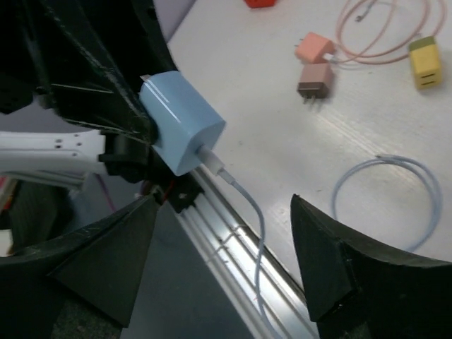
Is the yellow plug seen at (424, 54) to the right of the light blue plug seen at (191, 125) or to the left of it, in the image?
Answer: right
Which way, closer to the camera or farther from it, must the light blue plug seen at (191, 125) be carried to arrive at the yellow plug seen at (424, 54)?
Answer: farther
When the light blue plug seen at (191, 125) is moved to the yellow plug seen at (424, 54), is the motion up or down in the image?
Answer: up
